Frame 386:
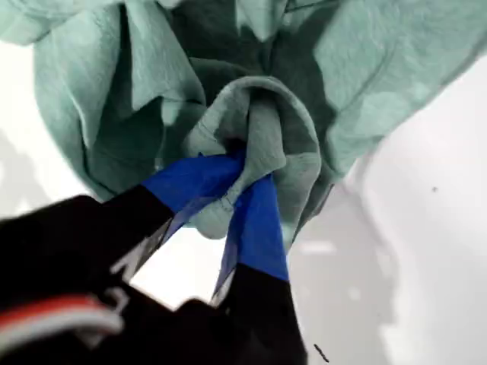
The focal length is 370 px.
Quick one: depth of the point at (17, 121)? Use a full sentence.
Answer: The range from the camera to the point at (17, 121) is 299 mm.
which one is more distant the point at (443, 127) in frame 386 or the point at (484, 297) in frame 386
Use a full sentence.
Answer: In terms of distance to the camera, between the point at (443, 127) in frame 386 and the point at (484, 297) in frame 386 the larger belongs to the point at (484, 297) in frame 386.
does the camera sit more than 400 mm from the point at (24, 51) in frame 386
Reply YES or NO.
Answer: NO
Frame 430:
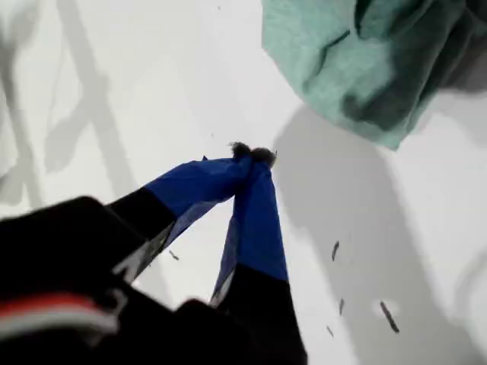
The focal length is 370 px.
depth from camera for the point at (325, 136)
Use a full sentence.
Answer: The camera sees the point at (325, 136) at a depth of 218 mm.
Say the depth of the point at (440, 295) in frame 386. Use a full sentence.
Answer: The z-distance from the camera to the point at (440, 295) in frame 386 is 232 mm.
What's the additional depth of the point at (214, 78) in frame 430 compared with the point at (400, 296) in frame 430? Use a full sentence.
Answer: Along the viewing axis, the point at (214, 78) in frame 430 lies beyond the point at (400, 296) in frame 430 by 42 mm.
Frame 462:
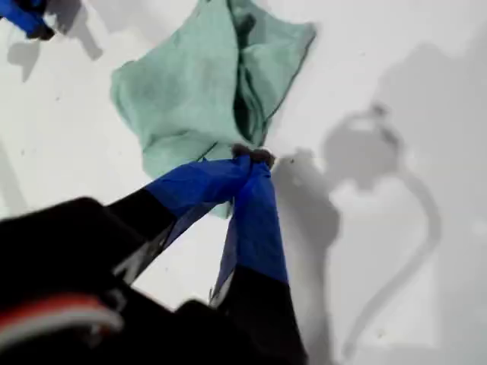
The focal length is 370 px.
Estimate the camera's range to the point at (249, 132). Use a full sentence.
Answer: From the lens, the point at (249, 132) is about 315 mm away.
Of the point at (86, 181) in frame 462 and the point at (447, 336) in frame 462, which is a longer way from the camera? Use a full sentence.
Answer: From the camera's viewpoint, the farther of the point at (86, 181) in frame 462 and the point at (447, 336) in frame 462 is the point at (86, 181) in frame 462.
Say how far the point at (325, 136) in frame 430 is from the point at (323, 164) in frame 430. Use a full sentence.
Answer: Measured in 3D, the distance from the point at (325, 136) in frame 430 to the point at (323, 164) in frame 430 is 17 mm.
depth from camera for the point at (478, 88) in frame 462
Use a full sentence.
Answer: From the lens, the point at (478, 88) in frame 462 is about 279 mm away.
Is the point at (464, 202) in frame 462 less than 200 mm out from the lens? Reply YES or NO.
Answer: NO
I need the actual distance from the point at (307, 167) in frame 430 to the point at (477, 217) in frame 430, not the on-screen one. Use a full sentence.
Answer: Measured point to point, the point at (307, 167) in frame 430 and the point at (477, 217) in frame 430 are 91 mm apart.
